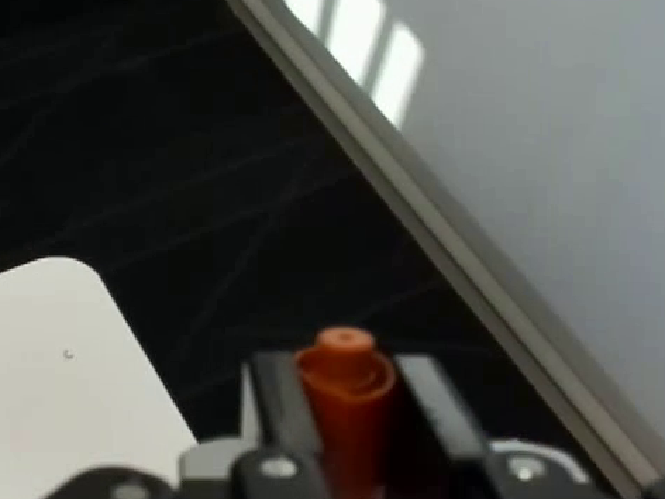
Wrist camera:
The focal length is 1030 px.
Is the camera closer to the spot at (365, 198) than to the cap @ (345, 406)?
no
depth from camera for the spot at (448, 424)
0.15 meters
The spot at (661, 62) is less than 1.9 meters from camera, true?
yes
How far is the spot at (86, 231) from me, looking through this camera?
1.36 meters
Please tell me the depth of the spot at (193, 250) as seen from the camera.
1.38 meters
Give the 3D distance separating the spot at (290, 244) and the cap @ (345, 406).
1.26 meters
